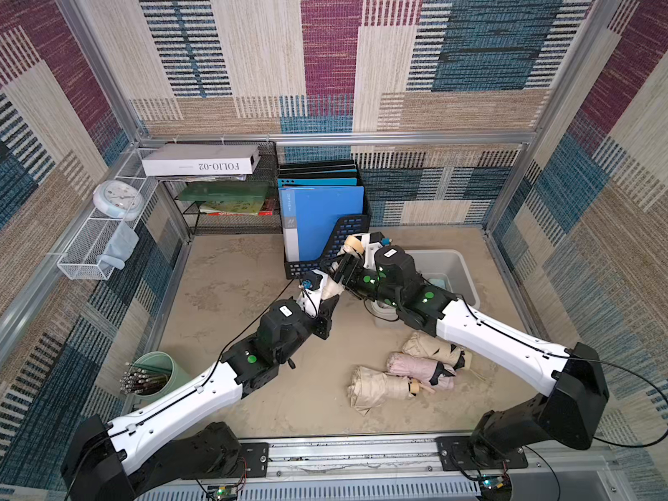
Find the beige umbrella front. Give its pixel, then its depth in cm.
(368, 388), 79.6 cm
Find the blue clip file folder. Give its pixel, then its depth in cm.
(310, 215), 94.2 cm
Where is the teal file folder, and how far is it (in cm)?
(285, 181), 94.1 cm
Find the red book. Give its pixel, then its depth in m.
(267, 208), 1.038 m
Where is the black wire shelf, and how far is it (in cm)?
(211, 205), 102.6 cm
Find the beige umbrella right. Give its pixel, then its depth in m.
(418, 342), 0.875 m
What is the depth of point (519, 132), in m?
0.960
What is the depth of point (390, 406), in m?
0.823
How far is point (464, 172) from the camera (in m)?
1.089
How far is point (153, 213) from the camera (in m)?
1.048
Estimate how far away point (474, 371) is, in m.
0.865
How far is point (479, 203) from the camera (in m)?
1.193
